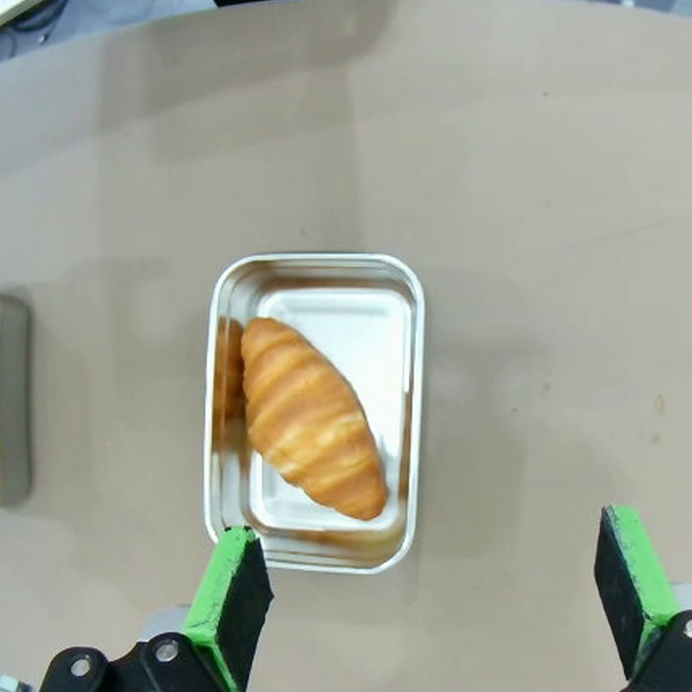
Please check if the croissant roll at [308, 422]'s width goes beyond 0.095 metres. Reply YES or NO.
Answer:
NO
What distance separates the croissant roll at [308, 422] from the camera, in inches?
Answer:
Approximately 13.6 inches
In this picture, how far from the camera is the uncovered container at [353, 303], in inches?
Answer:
Approximately 15.1 inches
